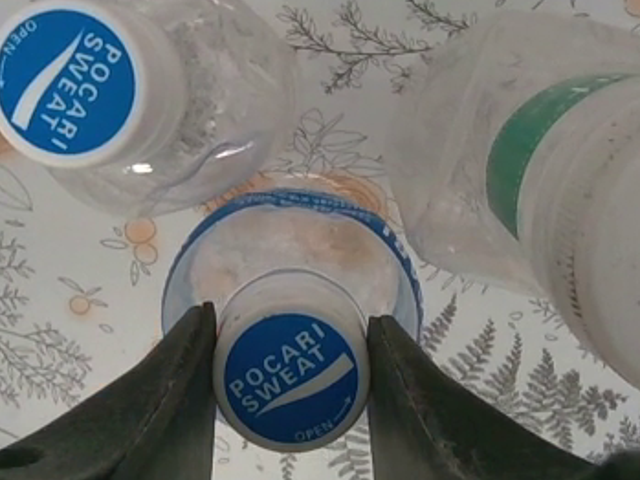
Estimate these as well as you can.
Find the distance between the spot at (310, 341) and the camera. Give it in cm.
about 12.9 cm
Between the spot at (197, 427) and the spot at (8, 209), which is at greater depth?
the spot at (8, 209)
how far away is the spot at (538, 352) from the camera in this shot
Give it in cm.
about 29.5 cm
Is the spot at (336, 54) further back in the scene than the spot at (169, 424)?
yep
How far from the camera would you say the spot at (518, 381) is (cm)?
about 29.8 cm
In the actual world, the spot at (518, 381) is how far from the spot at (197, 427) (cm)?
about 21.3 cm
How far from the spot at (538, 352) is the spot at (169, 424) (cm)?
about 23.4 cm
